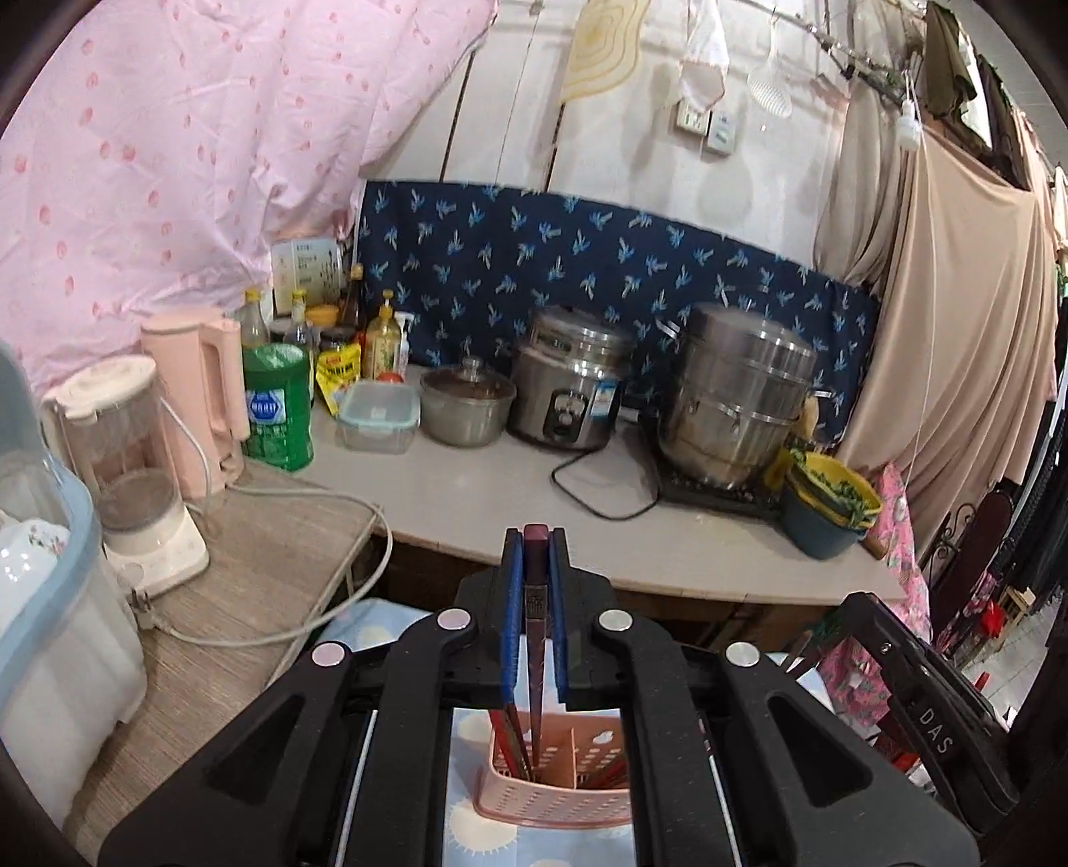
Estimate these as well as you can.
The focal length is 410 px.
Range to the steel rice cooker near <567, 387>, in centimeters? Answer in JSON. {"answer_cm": 75.9}
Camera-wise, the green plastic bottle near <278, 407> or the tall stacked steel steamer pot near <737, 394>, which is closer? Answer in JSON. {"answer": "green plastic bottle"}
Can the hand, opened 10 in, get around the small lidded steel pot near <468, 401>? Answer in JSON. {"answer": true}
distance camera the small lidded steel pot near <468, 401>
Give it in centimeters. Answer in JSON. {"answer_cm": 72.8}
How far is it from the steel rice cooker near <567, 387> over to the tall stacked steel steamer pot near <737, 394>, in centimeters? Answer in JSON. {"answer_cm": 31.2}
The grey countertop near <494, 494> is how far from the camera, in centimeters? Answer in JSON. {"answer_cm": 66.6}
